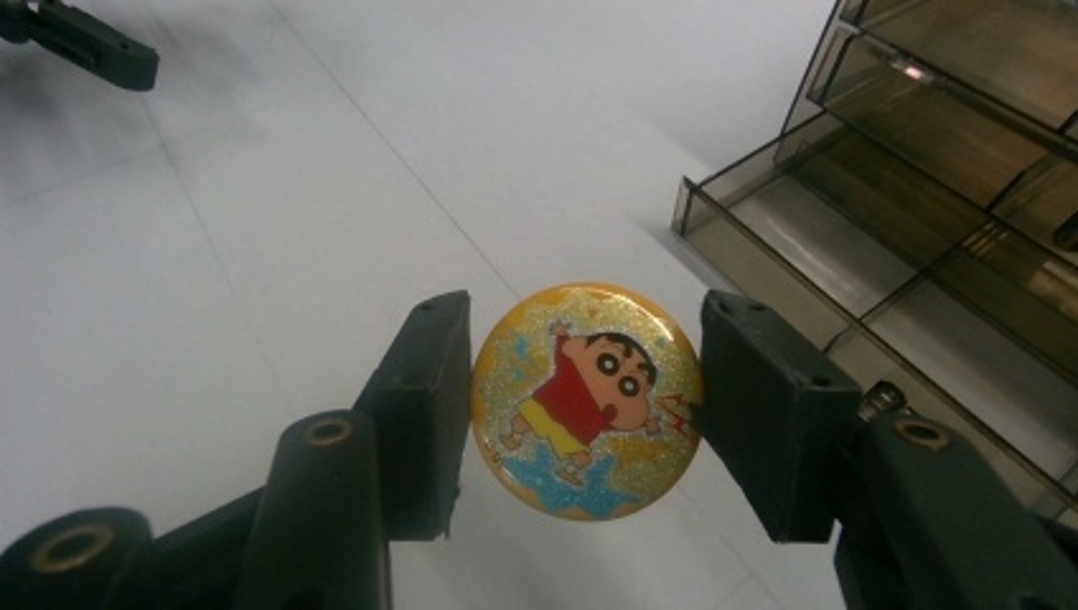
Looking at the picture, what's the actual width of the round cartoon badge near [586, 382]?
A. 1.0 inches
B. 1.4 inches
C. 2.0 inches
B
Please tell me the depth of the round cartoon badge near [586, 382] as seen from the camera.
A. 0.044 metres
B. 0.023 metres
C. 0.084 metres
C
